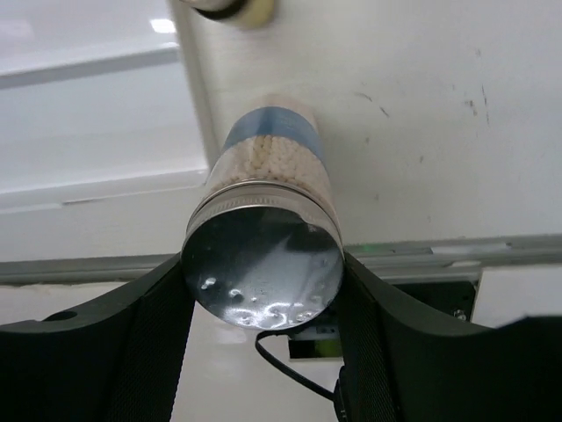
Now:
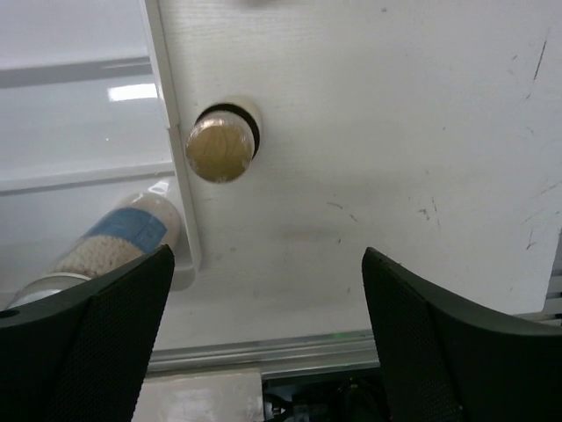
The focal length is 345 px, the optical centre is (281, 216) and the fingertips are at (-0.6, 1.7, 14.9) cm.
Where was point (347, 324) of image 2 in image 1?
[373, 237]
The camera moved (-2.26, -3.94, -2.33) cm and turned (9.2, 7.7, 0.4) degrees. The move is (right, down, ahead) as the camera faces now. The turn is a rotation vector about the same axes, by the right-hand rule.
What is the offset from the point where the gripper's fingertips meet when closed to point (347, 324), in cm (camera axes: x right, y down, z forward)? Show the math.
In image 1: (373, 237)
Lens distortion: small
Corrected for the turn = (373, 237) rotated by (-9.2, -7.7, -0.4) degrees = (327, 292)
Shift in y = 292 - 324 = -32 px
Pixels from centre = 292 - 216 = 76 px
Depth = (focal length * move down - pixels from centre * move ahead) / shift = (345 * (-3.94) - 76 * (-2.33)) / (-32) = (-1359.3 - (-177.08)) / (-32) = -1182.22 / (-32) = 36.9 cm
Right of the camera ≈ 7.1 cm
Down from the camera ≈ 11.7 cm
Offset = (right, down, depth) - fingertips = (7.1, 11.7, 36.9) - (-0.6, 1.7, 14.9) = (7.7, 10.0, 22.0) cm
Between the fingers? no
